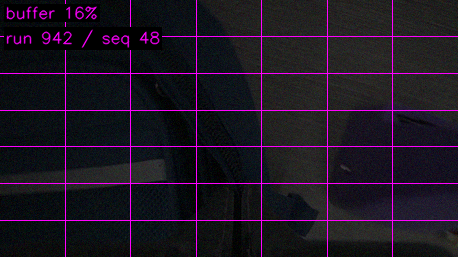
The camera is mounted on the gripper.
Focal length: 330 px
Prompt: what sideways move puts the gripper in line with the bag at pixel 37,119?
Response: Laterally, the bag at pixel 37,119 lies away from the gripper tips by 12.1 centimetres left.

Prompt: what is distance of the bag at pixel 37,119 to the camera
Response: The depth at the bag at pixel 37,119 is 19.2 centimetres.

